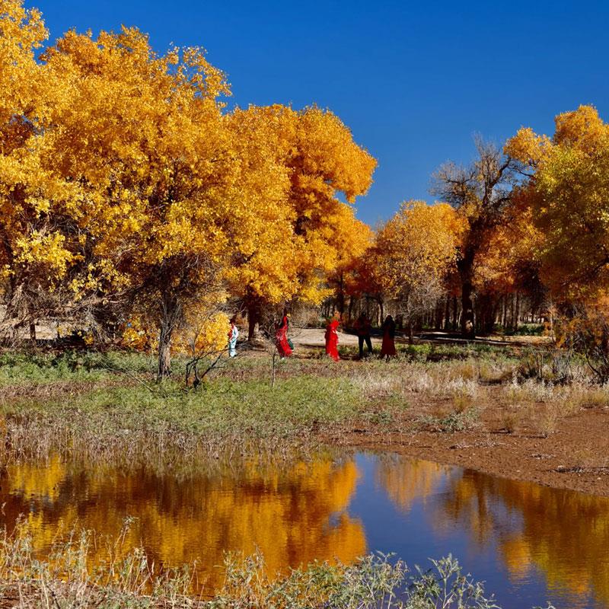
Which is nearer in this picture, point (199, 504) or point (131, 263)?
point (199, 504)

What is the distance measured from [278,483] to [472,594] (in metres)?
5.54

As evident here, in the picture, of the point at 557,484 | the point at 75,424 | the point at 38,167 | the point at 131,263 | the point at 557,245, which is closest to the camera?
the point at 557,484

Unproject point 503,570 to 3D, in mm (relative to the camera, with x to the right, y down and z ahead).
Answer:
(2116, 2828, 8391)

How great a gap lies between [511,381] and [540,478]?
10946 millimetres

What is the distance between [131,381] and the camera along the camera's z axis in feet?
67.2

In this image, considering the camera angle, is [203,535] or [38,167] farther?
[38,167]

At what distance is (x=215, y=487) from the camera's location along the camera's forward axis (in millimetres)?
11547

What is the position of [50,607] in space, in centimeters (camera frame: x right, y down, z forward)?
(-191, 228, 593)

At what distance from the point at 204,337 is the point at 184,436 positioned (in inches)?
491

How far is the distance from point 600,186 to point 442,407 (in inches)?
616

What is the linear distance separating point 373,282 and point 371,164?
60.3 ft

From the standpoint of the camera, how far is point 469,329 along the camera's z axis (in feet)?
163

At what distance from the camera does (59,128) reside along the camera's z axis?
2164 cm

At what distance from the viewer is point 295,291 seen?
35062 mm

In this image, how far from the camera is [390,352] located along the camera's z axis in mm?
31047

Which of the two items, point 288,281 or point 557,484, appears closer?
point 557,484

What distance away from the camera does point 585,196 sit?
30062 mm

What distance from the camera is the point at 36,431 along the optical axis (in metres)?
14.3

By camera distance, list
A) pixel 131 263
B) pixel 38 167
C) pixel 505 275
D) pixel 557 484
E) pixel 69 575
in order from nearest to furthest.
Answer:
1. pixel 69 575
2. pixel 557 484
3. pixel 38 167
4. pixel 131 263
5. pixel 505 275

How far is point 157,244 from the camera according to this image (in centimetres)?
2228

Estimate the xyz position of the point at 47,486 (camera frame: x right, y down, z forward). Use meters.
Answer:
(-3.69, 2.62, 11.34)

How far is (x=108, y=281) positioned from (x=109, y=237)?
3.97 metres
